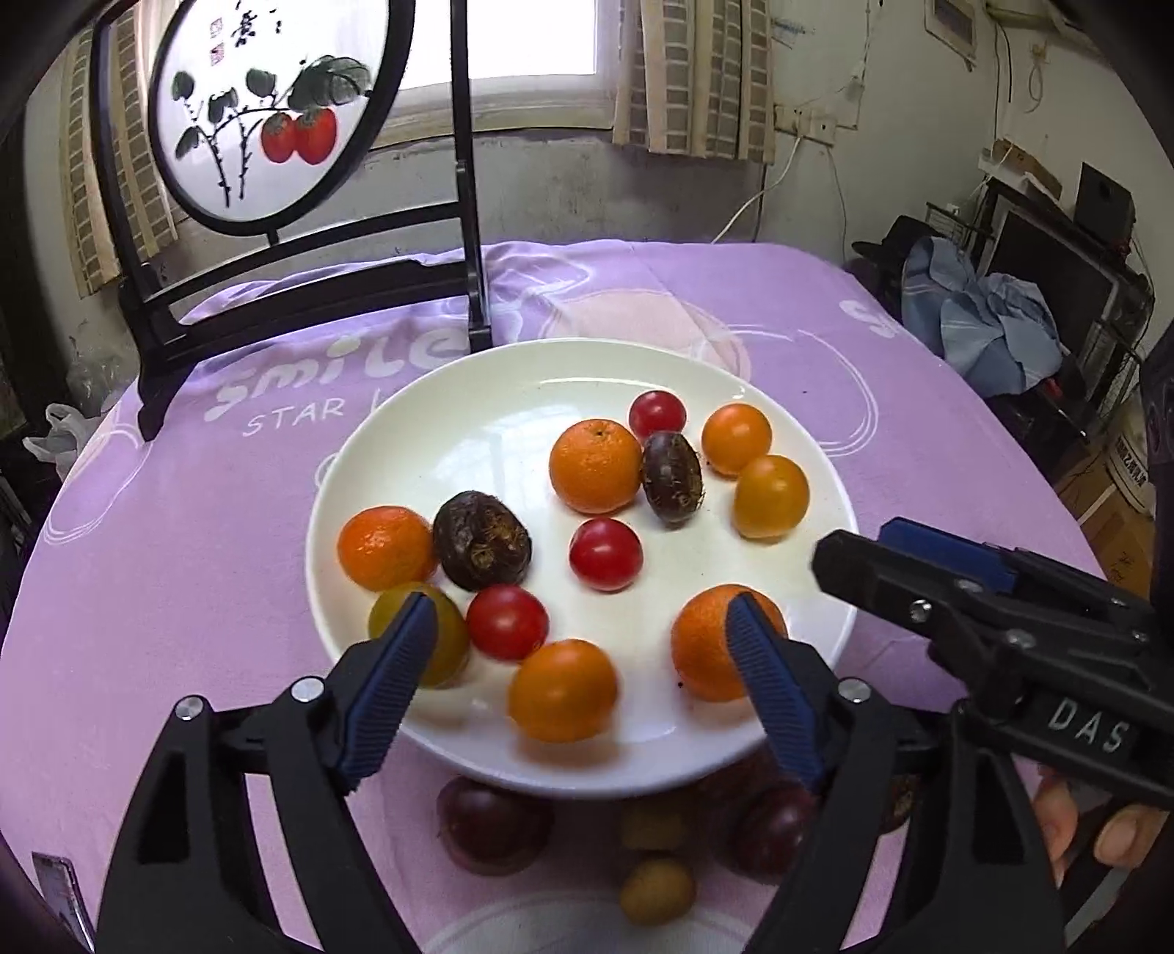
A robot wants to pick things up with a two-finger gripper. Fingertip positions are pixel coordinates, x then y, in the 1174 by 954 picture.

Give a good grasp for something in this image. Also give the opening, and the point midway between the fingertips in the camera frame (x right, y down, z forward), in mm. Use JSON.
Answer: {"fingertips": [[544, 563], [664, 575]], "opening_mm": 53, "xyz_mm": [11, 38, 194]}

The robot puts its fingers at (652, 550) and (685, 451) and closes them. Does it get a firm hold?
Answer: Yes

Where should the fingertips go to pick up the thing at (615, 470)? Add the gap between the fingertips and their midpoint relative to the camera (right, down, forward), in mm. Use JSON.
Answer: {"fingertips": [[533, 478], [710, 481]], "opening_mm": 90, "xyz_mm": [22, -1, 224]}

